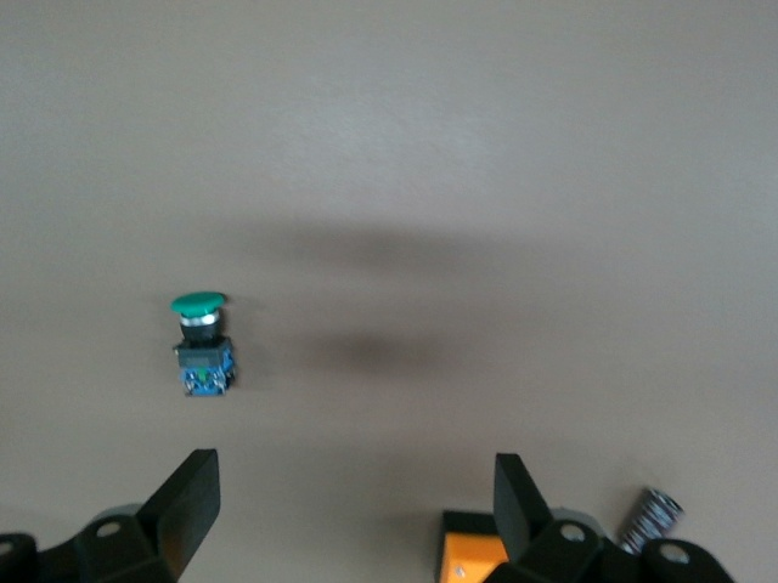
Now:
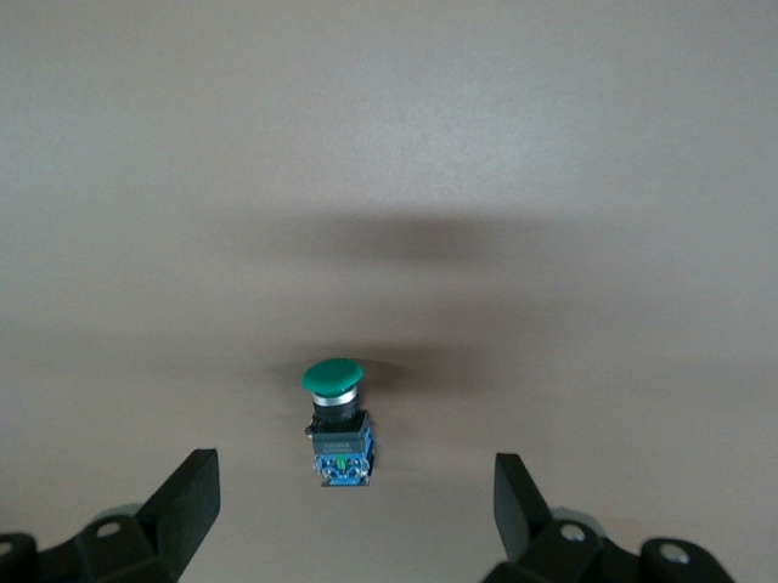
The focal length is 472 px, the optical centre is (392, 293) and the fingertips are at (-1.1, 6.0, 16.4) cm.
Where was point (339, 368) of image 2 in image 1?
[204, 296]
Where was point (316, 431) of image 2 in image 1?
[182, 348]
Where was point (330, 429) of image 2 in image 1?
[194, 346]
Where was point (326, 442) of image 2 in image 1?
[189, 357]
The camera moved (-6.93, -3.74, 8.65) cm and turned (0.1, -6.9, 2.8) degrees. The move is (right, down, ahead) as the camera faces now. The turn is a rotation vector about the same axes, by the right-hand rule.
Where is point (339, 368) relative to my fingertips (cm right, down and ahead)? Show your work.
Same point in image 1: (204, 296)
Lens distortion: small
Without the rotation = (204, 296) rotated by (-0.1, 6.9, -2.8) degrees = (267, 304)
Shift in x = 267 − 339 = -72 px
Pixels from centre = 267 − 392 = -125 px
Depth = (focal length × move right − pixels from centre × move ahead) / shift = (472 × (-6.93) − (-125) × 8.65) / (-72) = (-3270.96 − (-1081.25)) / (-72) = -2189.71 / (-72) = 30.4 cm
Right of the camera = (x − centre x) × depth / focal length = (339 − 392) × 30.4 / 472 = -3.4 cm
Down from the camera = (y − centre y) × depth / focal length = (368 − 293) × 30.4 / 472 = 4.8 cm
From the fingertips = (right, down, depth) − fingertips = (-3.4, 4.8, 30.4) − (-1.1, 6.0, 16.4) = (-2.3, -1.2, 14.0) cm
Between the fingers? no
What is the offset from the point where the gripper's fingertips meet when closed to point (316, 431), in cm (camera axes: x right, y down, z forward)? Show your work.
Same point in image 1: (182, 348)
Lens distortion: small
Without the rotation = (182, 348) rotated by (-0.1, 6.9, -2.8) degrees = (250, 355)
Shift in y = 355 − 431 = -76 px
Pixels from centre = 355 − 293 = 62 px
Depth = (focal length × move down − pixels from centre × move ahead) / shift = (472 × (-3.74) − 62 × 8.65) / (-76) = (-1765.28 − 536.3) / (-76) = -2301.58 / (-76) = 30.3 cm
Right of the camera = (x − centre x) × depth / focal length = (316 − 392) × 30.3 / 472 = -4.9 cm
Down from the camera = (y − centre y) × depth / focal length = (431 − 293) × 30.3 / 472 = 8.9 cm
From the fingertips = (right, down, depth) − fingertips = (-4.9, 8.9, 30.3) − (-1.1, 6.0, 16.4) = (-3.8, 2.9, 13.9) cm
Between the fingers? no
